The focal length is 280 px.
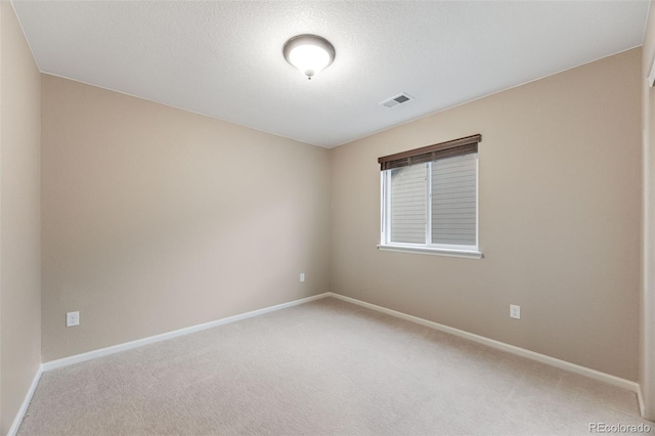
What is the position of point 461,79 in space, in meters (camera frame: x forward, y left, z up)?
(2.44, -1.17, 1.22)

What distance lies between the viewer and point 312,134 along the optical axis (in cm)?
394

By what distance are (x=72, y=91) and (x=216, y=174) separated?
1400 mm

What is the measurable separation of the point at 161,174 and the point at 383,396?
2.89 m

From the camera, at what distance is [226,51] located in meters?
2.04

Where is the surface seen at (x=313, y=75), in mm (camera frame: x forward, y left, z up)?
(2266, 113, 1164)

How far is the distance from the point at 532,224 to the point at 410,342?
1578 mm

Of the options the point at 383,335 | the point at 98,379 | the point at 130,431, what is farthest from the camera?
the point at 383,335

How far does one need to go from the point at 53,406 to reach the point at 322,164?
12.5ft

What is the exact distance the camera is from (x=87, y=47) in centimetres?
200

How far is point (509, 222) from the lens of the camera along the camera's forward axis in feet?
8.59

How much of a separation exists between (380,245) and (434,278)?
2.86 ft

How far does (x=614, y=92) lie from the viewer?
6.84 feet

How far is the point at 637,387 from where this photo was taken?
196 centimetres

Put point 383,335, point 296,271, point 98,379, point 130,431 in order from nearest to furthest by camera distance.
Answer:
point 130,431
point 98,379
point 383,335
point 296,271

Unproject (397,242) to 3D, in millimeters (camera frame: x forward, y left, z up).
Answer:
(3746, -945, -324)

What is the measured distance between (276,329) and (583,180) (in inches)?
126

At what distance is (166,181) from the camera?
9.66 ft

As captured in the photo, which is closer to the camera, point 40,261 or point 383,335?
point 40,261

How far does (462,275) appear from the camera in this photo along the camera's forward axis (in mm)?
2930

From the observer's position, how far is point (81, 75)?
7.73 feet

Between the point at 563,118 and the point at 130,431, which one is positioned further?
the point at 563,118

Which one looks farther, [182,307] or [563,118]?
[182,307]
